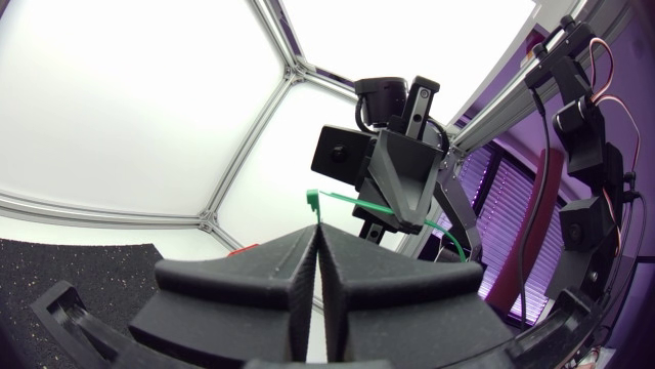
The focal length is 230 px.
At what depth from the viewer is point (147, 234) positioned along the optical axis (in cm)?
53.9

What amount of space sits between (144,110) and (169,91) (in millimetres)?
83

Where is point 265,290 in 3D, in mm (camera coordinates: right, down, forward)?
(-11, 25, 42)

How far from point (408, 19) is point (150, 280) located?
2.680 ft

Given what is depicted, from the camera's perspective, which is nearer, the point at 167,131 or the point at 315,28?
the point at 167,131

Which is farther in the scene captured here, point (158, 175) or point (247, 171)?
point (247, 171)

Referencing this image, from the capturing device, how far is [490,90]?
1.455m

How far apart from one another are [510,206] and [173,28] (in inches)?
127.32

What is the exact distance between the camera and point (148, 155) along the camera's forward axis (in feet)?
1.709

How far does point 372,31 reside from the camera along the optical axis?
1.690ft

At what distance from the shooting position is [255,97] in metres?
0.839

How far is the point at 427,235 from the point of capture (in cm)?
70.9

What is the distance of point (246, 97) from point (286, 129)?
0.205 meters

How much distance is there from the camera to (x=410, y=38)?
18.29 inches

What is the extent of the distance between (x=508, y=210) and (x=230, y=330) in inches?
121.92

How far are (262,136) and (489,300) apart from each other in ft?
7.790

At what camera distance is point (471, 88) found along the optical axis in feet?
1.572

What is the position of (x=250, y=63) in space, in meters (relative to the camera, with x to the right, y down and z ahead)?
(-0.228, -0.351, 0.705)

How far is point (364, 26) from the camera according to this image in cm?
51.0

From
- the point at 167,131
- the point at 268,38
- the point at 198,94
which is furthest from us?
the point at 268,38

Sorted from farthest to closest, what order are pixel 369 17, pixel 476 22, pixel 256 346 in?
pixel 369 17 → pixel 476 22 → pixel 256 346

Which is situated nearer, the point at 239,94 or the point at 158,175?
the point at 158,175

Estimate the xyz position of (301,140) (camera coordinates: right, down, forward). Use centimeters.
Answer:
(-6.3, -10.1, 88.5)
